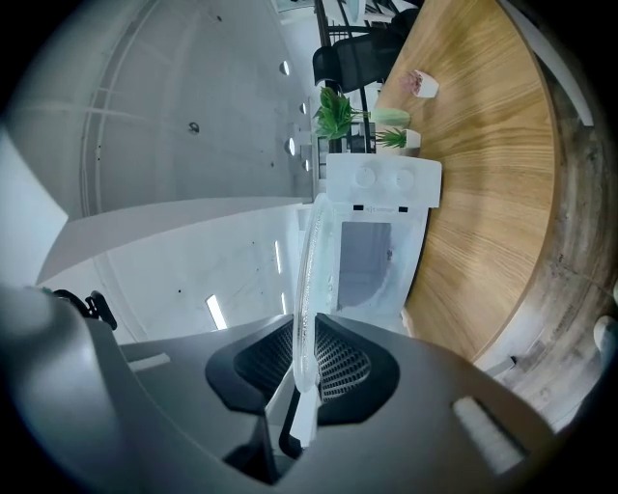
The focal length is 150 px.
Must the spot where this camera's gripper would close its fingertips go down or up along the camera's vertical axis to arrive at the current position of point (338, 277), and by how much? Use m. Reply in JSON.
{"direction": "down", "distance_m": 0.037}

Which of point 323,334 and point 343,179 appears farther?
point 343,179

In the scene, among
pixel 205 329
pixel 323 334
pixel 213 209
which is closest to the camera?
pixel 323 334

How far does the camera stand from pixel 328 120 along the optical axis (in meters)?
0.302

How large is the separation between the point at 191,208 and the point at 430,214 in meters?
1.490

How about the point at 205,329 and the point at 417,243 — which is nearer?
the point at 417,243

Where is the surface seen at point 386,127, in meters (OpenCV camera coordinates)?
(0.235, -0.352, 0.341)

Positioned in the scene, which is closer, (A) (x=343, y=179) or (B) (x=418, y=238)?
(A) (x=343, y=179)

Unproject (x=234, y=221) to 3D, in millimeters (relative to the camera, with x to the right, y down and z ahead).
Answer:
(-1752, -532, 3187)

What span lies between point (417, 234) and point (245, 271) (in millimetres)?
3905

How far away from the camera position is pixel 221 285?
112.70 inches

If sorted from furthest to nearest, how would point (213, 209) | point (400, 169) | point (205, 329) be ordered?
point (205, 329) → point (213, 209) → point (400, 169)

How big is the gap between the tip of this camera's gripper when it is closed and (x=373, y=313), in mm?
394

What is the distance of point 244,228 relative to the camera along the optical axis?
3548mm

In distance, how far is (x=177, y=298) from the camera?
1891 millimetres

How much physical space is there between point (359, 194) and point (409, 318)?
38.3 cm

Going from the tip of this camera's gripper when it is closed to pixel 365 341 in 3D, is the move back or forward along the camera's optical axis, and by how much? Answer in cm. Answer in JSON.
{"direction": "back", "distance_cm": 4.0}

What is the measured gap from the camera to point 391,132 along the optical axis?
0.304 metres

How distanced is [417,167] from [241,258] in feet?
12.518

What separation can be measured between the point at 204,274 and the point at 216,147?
2.365 meters

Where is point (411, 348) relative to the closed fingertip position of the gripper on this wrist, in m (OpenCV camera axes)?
(0.057, -0.002, -0.053)

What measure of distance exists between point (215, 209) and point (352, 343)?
5.291ft

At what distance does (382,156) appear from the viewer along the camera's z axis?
0.227m

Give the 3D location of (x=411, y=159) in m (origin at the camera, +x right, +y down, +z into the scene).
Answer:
(0.194, -0.159, 0.218)

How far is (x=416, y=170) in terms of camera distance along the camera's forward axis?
224mm

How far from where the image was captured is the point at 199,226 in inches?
91.31

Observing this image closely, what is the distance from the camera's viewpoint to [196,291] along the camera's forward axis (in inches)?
89.51
